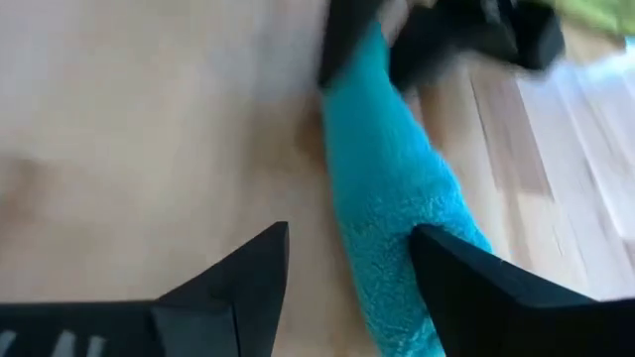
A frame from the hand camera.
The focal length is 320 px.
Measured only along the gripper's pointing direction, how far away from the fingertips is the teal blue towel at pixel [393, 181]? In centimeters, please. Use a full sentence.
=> The remaining forward travel before the fingers are even with the teal blue towel at pixel [393, 181] is 0.8 cm.
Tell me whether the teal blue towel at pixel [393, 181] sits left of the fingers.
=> no
